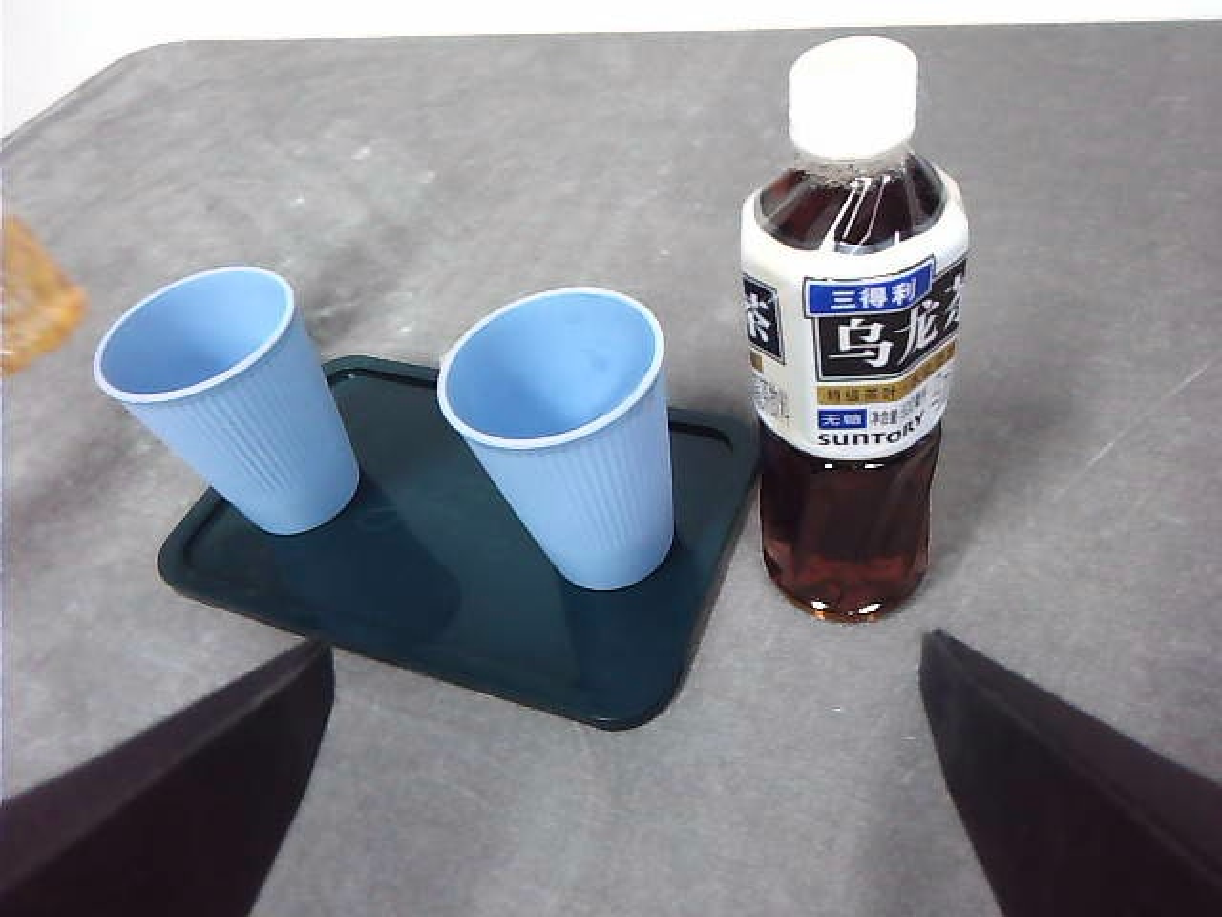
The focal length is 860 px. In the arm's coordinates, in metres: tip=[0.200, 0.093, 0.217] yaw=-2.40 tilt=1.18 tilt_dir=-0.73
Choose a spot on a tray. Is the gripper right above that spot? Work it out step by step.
Tray: pixel (440, 612)
Going straight down, the gripper lands: below the image
Offset right in the image ≈ -0.123 m
Offset up in the image ≈ 0.150 m
Image right, in the arm's axes = (cos(yaw), sin(yaw)) = (cos(-2.40), sin(-2.40)) = (-0.737, -0.675)
Image up, in the arm's axes = (-sin(yaw), cos(yaw)) = (0.675, -0.737)
Move = offset right * image right + offset up * image up = -0.123 * (-0.737, -0.675) + 0.150 * (0.675, -0.737) = (0.192, -0.028) m
Target = tip + move = (0.200, 0.093) + (0.192, -0.028) = (0.392, 0.065) m
Distance to move = sqrt(0.192^2 + (-0.028)^2) = 0.194 m
Lined up (within 0.02 m)? 0.194 >= 0.02, so no
